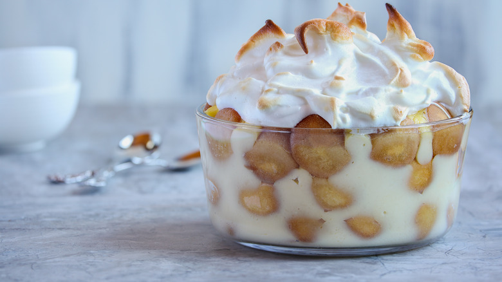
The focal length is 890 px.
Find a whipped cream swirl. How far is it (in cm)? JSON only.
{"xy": [338, 75], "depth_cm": 56.2}
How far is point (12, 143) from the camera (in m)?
0.959
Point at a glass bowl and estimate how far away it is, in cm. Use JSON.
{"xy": [333, 184], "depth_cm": 54.8}
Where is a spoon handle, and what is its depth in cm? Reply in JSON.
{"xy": [91, 175], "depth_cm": 82.3}
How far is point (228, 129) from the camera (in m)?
0.572
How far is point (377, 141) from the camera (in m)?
0.542
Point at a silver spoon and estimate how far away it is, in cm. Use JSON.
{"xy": [130, 159], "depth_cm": 88.2}
